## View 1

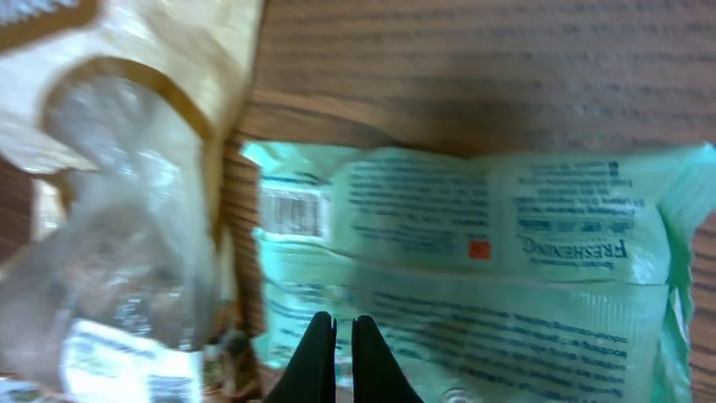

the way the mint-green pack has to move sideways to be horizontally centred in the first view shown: left.
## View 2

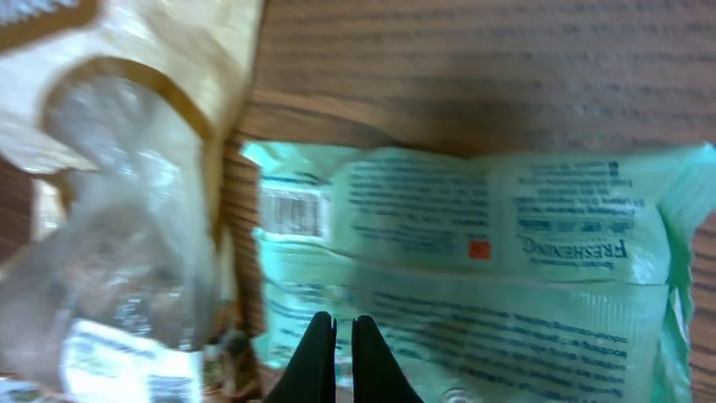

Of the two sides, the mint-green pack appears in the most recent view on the right.
